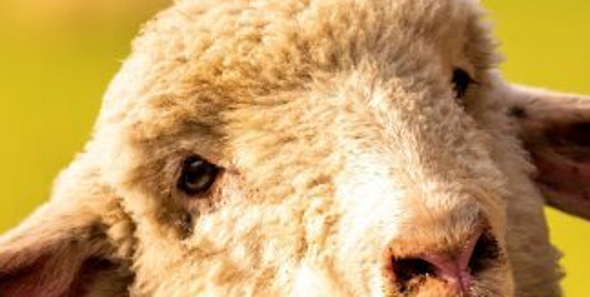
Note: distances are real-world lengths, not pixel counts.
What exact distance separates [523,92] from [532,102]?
3cm

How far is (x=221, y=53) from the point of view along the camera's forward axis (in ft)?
9.42

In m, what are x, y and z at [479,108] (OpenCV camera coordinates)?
(0.35, -0.08, 3.04)

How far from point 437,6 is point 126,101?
0.60m

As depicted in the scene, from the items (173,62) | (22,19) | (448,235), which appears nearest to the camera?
(448,235)

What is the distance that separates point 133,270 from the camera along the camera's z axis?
10.2 ft

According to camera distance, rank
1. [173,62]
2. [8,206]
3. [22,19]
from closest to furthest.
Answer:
[173,62]
[8,206]
[22,19]

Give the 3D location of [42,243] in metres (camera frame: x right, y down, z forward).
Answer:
(-0.47, 0.18, 3.05)

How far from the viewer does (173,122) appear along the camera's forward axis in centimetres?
288

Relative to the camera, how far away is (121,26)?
19.1 m

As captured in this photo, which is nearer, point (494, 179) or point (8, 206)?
point (494, 179)

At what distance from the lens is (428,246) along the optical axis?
2.42 meters

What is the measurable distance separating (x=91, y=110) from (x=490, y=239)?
1270 cm

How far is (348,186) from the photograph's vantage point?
2661 mm

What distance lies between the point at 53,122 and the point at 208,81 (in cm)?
1221

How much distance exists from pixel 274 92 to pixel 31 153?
1103 centimetres

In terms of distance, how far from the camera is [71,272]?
10.2 feet

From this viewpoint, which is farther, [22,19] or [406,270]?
[22,19]

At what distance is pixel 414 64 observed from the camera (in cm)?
287

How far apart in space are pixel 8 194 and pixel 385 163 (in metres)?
10.2

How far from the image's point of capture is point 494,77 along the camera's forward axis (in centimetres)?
312

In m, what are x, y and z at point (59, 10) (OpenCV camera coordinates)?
(-2.84, -1.67, 19.74)

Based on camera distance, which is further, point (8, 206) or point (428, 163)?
point (8, 206)
